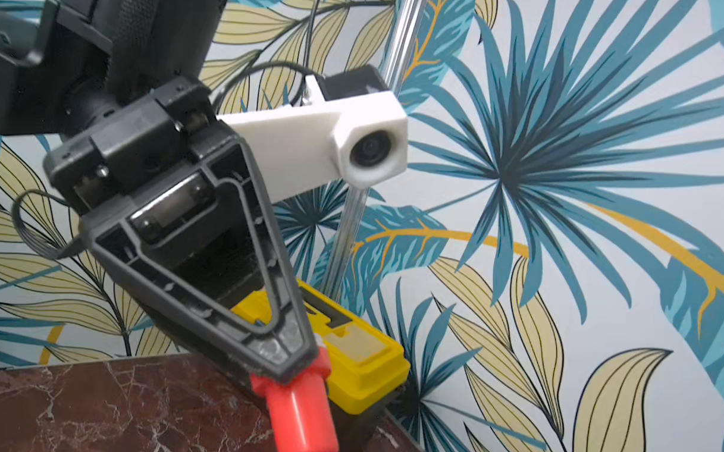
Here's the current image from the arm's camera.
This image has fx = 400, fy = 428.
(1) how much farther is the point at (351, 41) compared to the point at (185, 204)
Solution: approx. 67.8 cm
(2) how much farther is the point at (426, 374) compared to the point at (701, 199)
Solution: approx. 23.4 cm
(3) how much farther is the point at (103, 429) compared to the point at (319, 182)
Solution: approx. 31.1 cm
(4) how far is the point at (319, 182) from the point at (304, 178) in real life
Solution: approx. 0.8 cm
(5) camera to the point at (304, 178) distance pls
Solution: approx. 19.7 cm
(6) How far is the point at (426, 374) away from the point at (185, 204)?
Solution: approx. 71.9 cm
